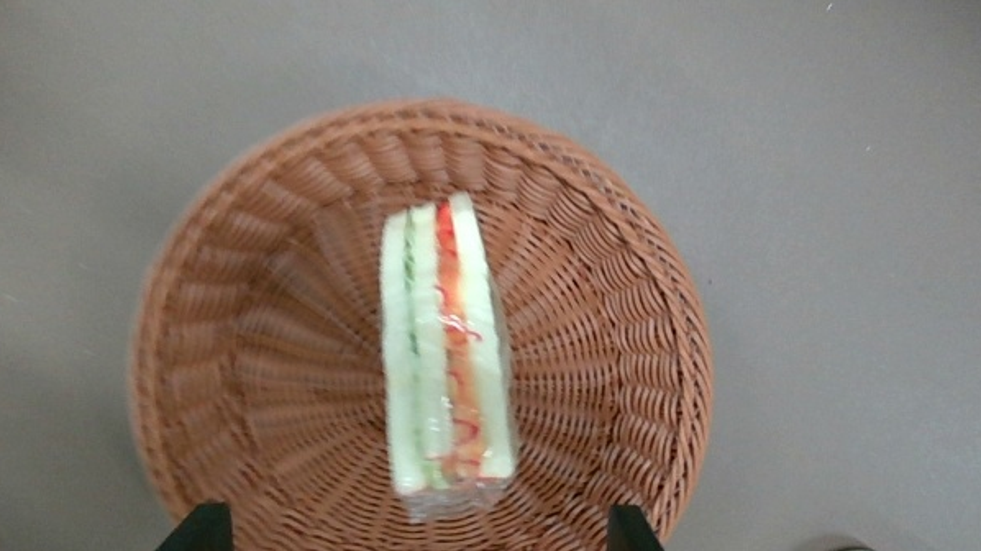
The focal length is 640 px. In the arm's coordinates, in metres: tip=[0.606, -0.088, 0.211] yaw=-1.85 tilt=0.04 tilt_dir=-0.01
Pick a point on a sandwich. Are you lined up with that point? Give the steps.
Sandwich: at (442, 351)
Where the gripper would land: (442, 413)
Gap right in the image ≈ 0.000 m
Gap up in the image ≈ 0.022 m
Image right, in the arm's axes = (cos(yaw), sin(yaw)) = (cos(-1.85), sin(-1.85)) = (-0.276, -0.961)
Image up, in the arm's axes = (-sin(yaw), cos(yaw)) = (0.961, -0.276)
Move = gap right * image right + gap up * image up = 0.000 * (-0.276, -0.961) + 0.022 * (0.961, -0.276) = (0.021, -0.006) m
Goal = tip + move = (0.606, -0.088) + (0.021, -0.006) = (0.627, -0.094) m
Distance to move = sqrt(0.021^2 + (-0.006)^2) = 0.022 m
Lined up (within 0.02 m)? 0.022 >= 0.02, so no
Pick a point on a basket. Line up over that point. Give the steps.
Basket: at (273, 402)
Where the gripper would land: (442, 413)
Gap right in the image ≈ -0.102 m
Gap up in the image ≈ -0.025 m
Image right, in the arm's axes = (cos(yaw), sin(yaw)) = (cos(-1.85), sin(-1.85)) = (-0.276, -0.961)
Image up, in the arm's axes = (-sin(yaw), cos(yaw)) = (0.961, -0.276)
Move = gap right * image right + gap up * image up = -0.102 * (-0.276, -0.961) + (-0.025) * (0.961, -0.276) = (0.004, 0.105) m
Goal = tip + move = (0.606, -0.088) + (0.004, 0.105) = (0.610, 0.017) m
Distance to move = sqrt(0.004^2 + 0.105^2) = 0.105 m
Lined up already (within 0.02 m)? 0.105 >= 0.02, so no
